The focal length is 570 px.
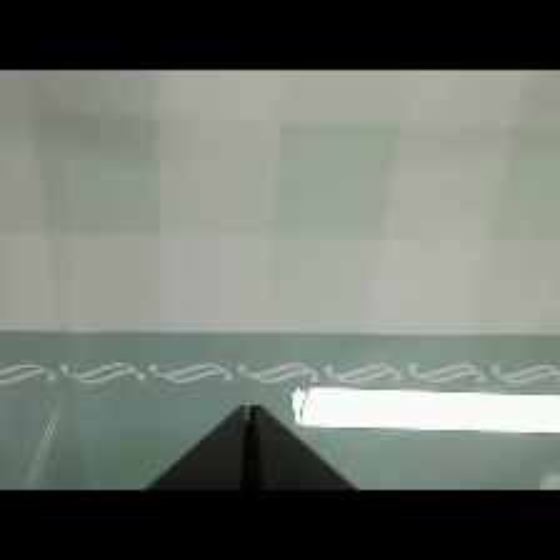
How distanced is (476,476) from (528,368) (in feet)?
0.21

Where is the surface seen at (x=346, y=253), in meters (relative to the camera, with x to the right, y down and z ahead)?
(0.040, -0.022, 0.222)

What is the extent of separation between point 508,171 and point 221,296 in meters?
0.12

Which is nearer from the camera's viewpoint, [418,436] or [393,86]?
[393,86]

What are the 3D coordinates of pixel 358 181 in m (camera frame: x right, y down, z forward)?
(0.042, -0.048, 0.210)

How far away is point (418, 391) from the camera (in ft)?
0.84

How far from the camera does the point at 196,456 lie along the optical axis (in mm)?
149

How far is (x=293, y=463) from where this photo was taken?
0.474 feet

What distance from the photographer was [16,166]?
7.77 inches

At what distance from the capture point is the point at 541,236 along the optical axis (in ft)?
0.74

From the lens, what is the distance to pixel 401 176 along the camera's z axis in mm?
210

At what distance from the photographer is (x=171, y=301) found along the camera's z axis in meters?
0.23

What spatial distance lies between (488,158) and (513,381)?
0.341ft

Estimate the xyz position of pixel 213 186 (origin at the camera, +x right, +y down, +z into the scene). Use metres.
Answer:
(-0.011, -0.045, 0.206)

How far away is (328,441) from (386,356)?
50mm

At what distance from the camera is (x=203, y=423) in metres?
0.26

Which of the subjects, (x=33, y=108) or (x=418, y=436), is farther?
(x=418, y=436)

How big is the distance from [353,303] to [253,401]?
0.202ft

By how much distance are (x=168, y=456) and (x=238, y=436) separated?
4.20 inches

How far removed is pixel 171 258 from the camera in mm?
217
